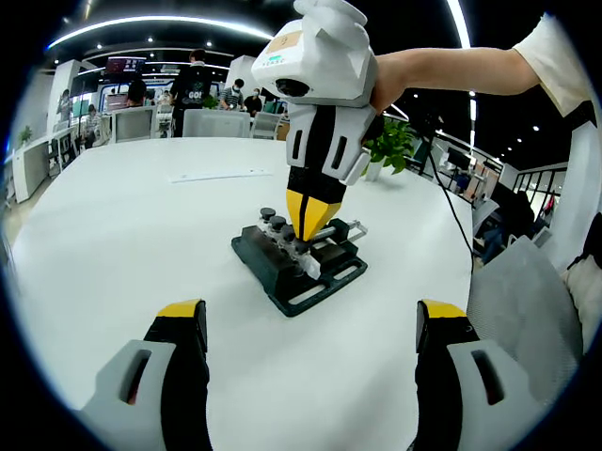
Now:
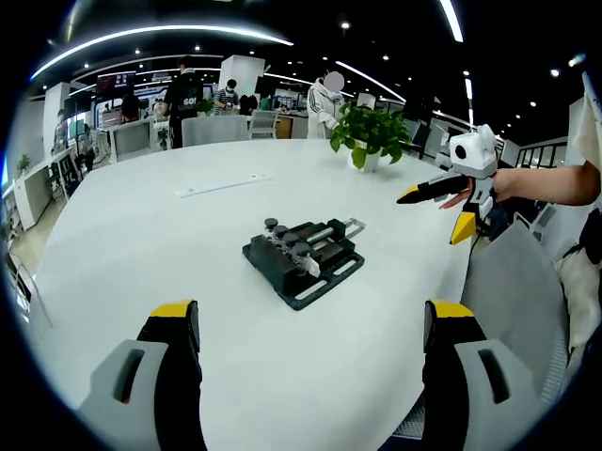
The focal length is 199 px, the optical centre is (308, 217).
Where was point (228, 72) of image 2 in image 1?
[236, 72]
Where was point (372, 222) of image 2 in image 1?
[374, 228]
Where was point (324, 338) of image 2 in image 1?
[322, 352]
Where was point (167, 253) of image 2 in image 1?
[148, 236]
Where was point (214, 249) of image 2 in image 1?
[200, 238]
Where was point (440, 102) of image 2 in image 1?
[443, 122]
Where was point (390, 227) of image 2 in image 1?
[393, 235]
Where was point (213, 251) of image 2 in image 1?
[198, 240]
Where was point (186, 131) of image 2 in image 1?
[188, 121]
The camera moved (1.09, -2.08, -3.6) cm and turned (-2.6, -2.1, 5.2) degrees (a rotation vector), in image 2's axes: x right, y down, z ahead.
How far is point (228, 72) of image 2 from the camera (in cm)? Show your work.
In image 1: (236, 72)
Lens distortion: too large to triangulate
Depth ≈ 388.0 cm
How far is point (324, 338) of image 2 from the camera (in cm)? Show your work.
In image 1: (322, 352)
Lens distortion: too large to triangulate
Depth ≈ 19.9 cm
